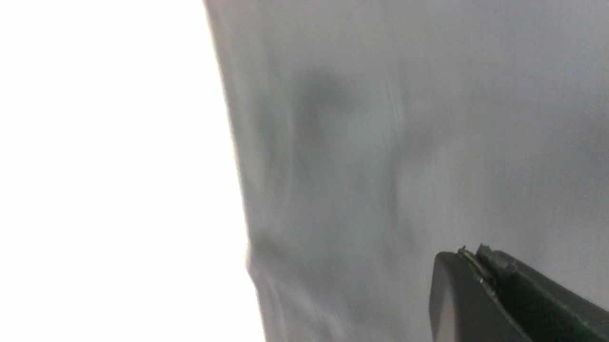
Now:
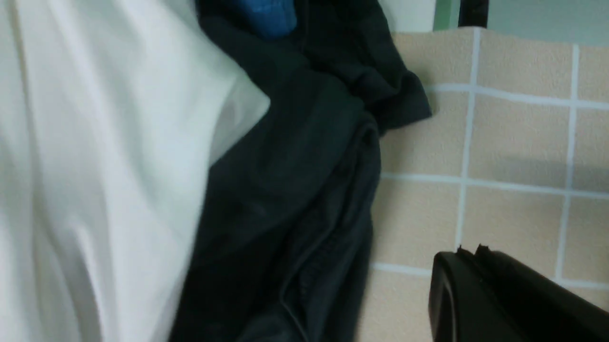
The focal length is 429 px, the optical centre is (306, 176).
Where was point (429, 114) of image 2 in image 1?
out of view
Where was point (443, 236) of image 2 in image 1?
out of view
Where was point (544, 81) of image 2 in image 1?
out of view
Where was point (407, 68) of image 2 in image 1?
out of view
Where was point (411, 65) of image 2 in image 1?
out of view
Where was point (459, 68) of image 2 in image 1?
out of view
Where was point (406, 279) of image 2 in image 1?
out of view
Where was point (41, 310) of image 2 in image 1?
out of view
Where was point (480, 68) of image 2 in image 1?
out of view
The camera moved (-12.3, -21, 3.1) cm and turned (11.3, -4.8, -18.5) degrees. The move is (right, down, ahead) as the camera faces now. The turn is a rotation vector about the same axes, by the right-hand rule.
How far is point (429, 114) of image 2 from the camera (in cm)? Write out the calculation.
Same point in image 1: out of view, so can't triangulate
Estimated depth ≈ 17.9 cm
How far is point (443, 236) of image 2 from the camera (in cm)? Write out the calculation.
Same point in image 1: out of view, so can't triangulate
Estimated depth ≈ 17.8 cm
